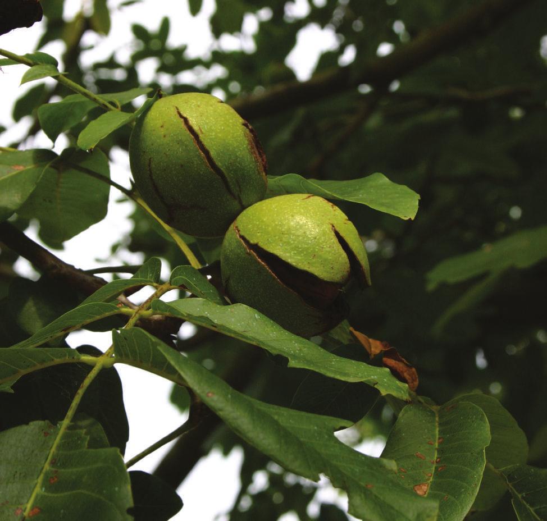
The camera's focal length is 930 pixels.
### check: width of the larger walnut fruit seen at (294, 261) < 24mm?
1: Yes 2: No
2: No

### Farther one, the cluster of two walnuts seen at (235, 208) or the green leaflet seen at (279, 341)?
1: the cluster of two walnuts 2: the green leaflet
1: the cluster of two walnuts

### Range to the larger walnut fruit seen at (294, 261)?
1: 175mm 2: 309mm 3: 959mm 4: 544mm
2: 309mm

### Give me the longest visible dimension of the cluster of two walnuts seen at (235, 208).
1: 61mm 2: 99mm
2: 99mm

